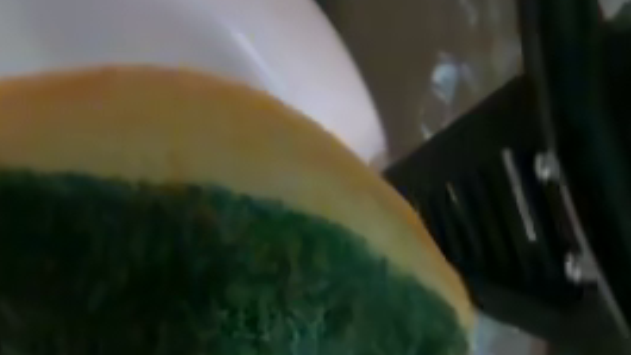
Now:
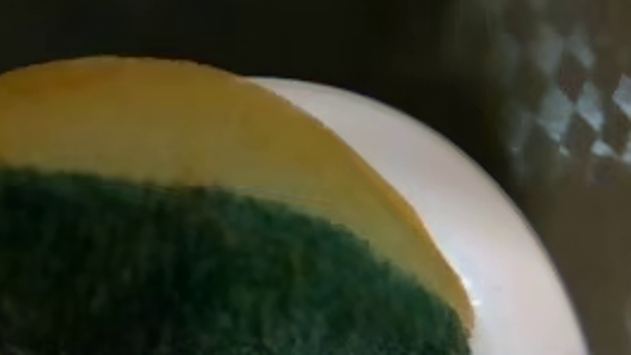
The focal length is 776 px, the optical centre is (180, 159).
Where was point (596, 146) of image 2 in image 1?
out of view
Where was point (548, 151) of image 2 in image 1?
out of view
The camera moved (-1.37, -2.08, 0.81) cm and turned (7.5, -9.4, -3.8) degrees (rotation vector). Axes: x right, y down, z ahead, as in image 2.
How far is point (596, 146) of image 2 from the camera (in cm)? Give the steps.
Same point in image 1: out of view, so can't triangulate
Estimated depth: about 21.5 cm
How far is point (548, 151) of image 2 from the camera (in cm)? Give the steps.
Same point in image 1: out of view, so can't triangulate
Estimated depth: about 20.5 cm
